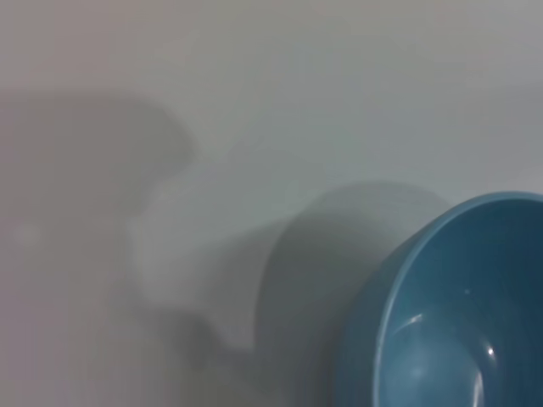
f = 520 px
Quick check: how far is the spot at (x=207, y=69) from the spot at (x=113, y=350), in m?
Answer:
approx. 0.125 metres
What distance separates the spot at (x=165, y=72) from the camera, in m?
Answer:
approx. 0.222 metres
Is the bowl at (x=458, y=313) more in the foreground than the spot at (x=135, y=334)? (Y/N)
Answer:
N
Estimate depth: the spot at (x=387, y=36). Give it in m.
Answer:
approx. 0.277 metres
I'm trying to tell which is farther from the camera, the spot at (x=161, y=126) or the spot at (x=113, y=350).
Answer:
the spot at (x=161, y=126)
